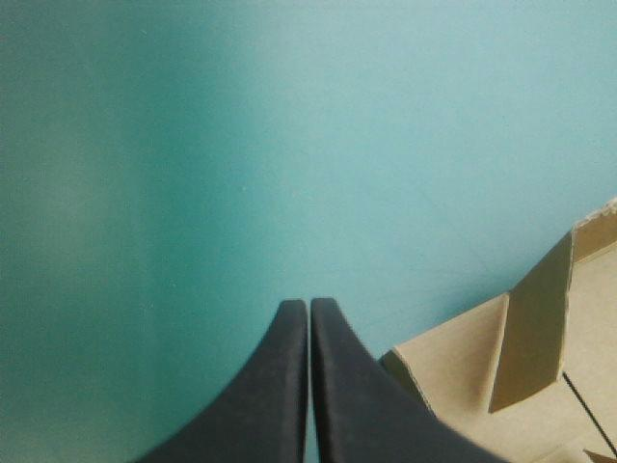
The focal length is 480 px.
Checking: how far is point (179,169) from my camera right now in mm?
353 mm.
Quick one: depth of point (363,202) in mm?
It's about 356 mm away.
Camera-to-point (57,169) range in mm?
Somewhere near 345 mm.
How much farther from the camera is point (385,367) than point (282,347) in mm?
by 216 mm
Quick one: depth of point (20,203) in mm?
The depth is 332 mm.
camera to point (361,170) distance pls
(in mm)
Approximately 369 mm.
